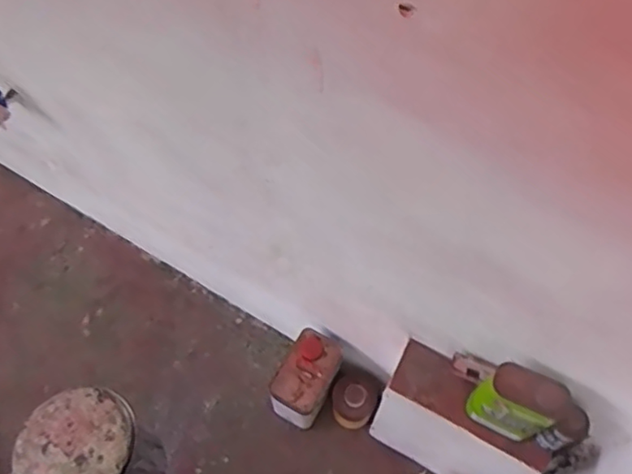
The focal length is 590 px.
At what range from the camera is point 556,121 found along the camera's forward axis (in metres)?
0.585

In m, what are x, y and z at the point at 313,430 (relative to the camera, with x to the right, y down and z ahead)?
(-0.005, 0.491, 1.489)

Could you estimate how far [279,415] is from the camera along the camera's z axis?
1.475m

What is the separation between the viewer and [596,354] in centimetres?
87.8

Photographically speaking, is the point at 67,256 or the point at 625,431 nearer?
the point at 625,431

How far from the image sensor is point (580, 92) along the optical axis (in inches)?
21.52

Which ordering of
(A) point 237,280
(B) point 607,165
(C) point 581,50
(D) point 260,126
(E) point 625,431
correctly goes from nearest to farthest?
(C) point 581,50
(B) point 607,165
(D) point 260,126
(E) point 625,431
(A) point 237,280

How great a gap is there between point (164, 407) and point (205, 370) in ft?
0.473

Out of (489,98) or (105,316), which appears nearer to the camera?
(489,98)

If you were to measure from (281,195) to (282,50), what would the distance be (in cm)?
30.0

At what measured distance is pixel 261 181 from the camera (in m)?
0.958

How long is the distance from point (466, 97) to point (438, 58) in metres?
0.057

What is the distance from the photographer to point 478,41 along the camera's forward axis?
1.794 feet

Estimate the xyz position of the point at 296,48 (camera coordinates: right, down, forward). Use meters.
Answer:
(-0.024, -0.223, 0.693)

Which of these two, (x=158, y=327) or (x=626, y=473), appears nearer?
(x=626, y=473)

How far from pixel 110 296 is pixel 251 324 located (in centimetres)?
44.0

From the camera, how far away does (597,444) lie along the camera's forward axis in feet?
3.389

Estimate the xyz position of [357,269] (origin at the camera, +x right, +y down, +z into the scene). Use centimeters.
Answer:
(7.5, 5.9, 107.6)

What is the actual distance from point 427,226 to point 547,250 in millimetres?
169

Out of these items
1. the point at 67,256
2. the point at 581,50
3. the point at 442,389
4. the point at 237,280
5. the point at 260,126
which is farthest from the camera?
the point at 67,256

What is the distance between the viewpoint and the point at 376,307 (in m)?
1.160

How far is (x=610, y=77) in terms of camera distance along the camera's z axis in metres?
0.522

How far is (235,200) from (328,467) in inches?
29.64
